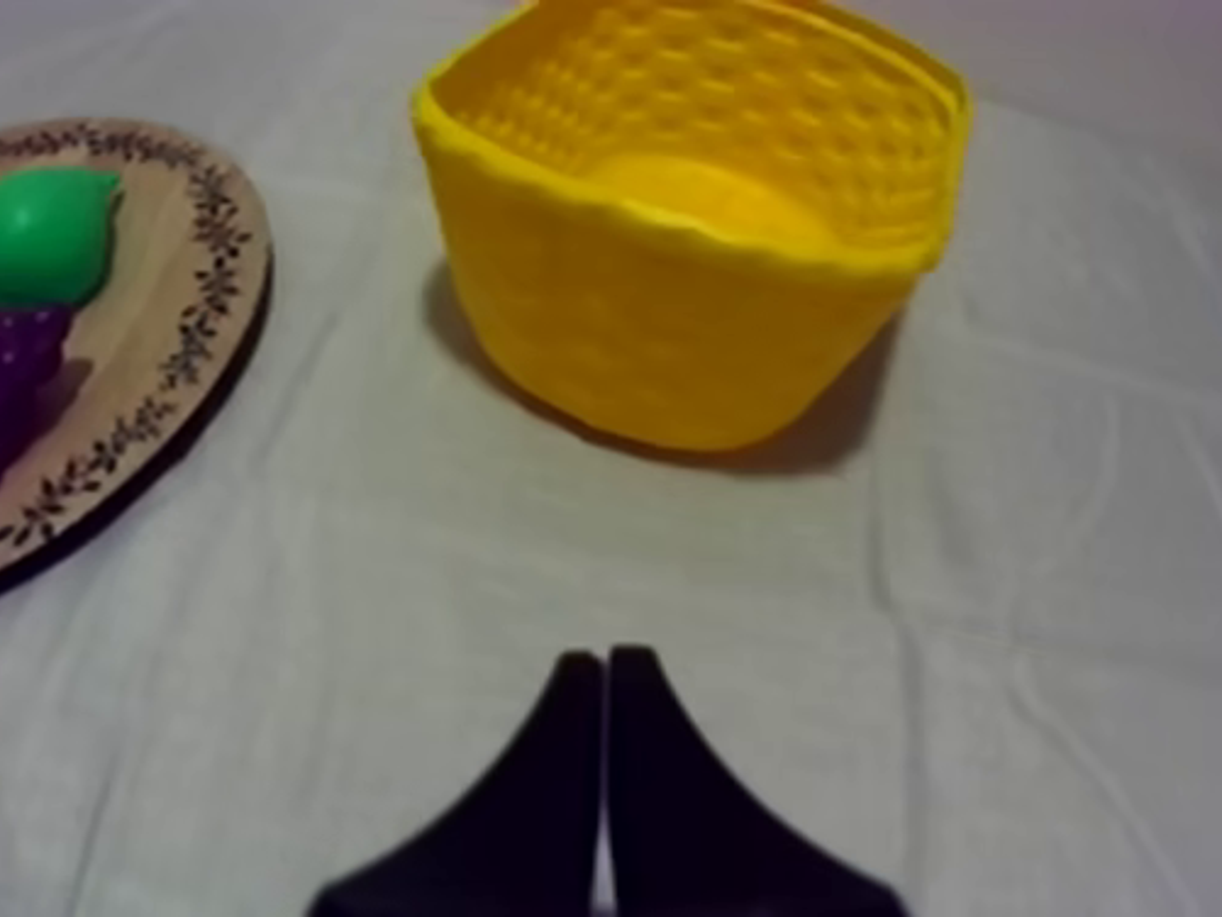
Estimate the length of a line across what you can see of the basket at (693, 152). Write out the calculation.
True size ≈ 16.4 cm
Edge pixels: (442, 225), (947, 225)
Size in the image = 947 − 442 = 505 px
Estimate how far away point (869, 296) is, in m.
0.275
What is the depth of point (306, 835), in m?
0.232
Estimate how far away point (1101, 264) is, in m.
0.483
